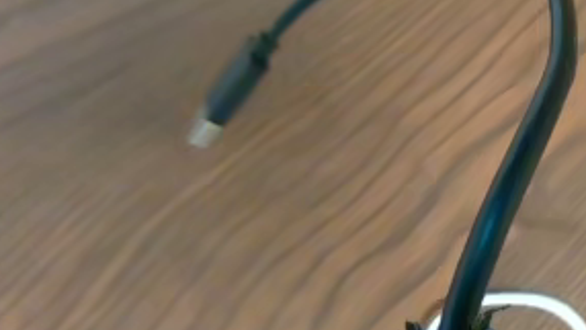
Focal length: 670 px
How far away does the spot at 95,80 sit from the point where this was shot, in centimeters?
Approx. 35.4cm

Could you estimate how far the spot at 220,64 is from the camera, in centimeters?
Approx. 35.6cm

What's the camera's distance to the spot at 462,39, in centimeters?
Approx. 36.2cm

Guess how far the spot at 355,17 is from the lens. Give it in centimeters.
Approx. 36.7cm

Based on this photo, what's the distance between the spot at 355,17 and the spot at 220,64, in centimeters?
Approx. 7.7cm

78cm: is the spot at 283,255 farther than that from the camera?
No

